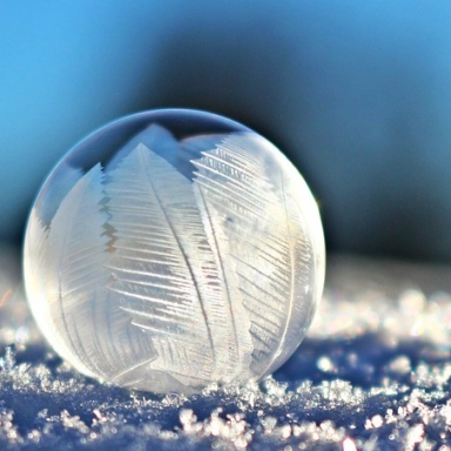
the depth at the transparent sphere? Reply in plain English.
Answer: Approximately 16.6 centimetres.
depth from camera for point (x=211, y=256)
Reply in plain English.
Answer: The camera is 16.7 centimetres from point (x=211, y=256).
Depth reading at point (x=160, y=130)? Reply in plain English.
Answer: About 17.3 centimetres.
What is the depth value of point (x=138, y=323)? Reply in plain English.
Answer: About 16.8 centimetres.
At what distance from the camera does point (x=51, y=296) appear? Reply in plain English.
Answer: About 17.2 centimetres from the camera.
